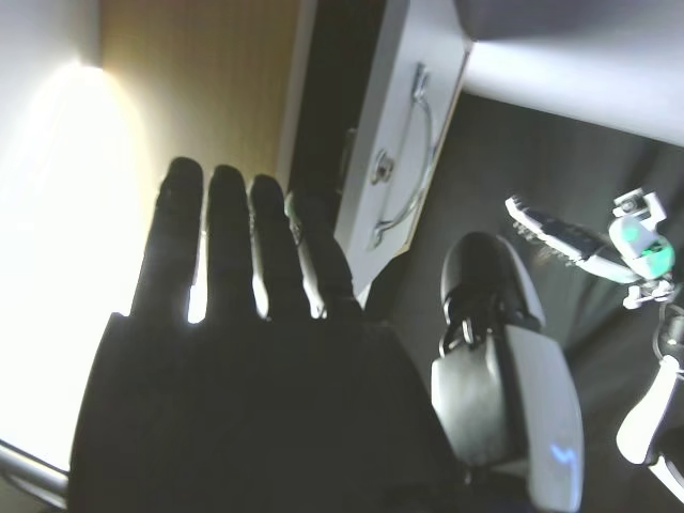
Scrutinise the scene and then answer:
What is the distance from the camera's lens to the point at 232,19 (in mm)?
166

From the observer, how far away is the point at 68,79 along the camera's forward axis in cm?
19.0

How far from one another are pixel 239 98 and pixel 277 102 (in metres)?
0.024

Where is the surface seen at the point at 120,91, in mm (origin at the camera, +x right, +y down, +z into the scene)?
(-140, -116, 206)

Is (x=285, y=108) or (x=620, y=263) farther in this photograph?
(x=620, y=263)

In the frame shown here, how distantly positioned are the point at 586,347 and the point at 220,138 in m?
0.999

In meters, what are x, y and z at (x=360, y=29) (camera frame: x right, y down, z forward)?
(0.008, -0.118, 0.159)

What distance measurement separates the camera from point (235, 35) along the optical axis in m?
0.168

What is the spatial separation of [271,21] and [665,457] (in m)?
0.748

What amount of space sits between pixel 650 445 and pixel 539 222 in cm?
42.2

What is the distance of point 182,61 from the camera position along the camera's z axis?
18.4 centimetres

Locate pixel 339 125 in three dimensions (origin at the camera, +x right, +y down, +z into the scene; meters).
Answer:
(-0.002, -0.079, 0.178)

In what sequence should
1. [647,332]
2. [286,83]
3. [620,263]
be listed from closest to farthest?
[286,83], [620,263], [647,332]

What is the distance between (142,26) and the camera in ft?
0.599

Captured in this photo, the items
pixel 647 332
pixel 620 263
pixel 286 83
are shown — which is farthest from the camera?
pixel 647 332

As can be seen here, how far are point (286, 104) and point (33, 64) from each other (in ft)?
0.465

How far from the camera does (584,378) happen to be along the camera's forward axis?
88.1cm

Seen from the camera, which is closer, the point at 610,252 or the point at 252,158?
the point at 252,158

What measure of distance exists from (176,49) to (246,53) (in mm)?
46

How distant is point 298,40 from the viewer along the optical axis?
161mm

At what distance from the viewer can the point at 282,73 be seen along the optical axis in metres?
0.167

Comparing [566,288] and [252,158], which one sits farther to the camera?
[566,288]

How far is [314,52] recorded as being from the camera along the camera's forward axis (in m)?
0.166
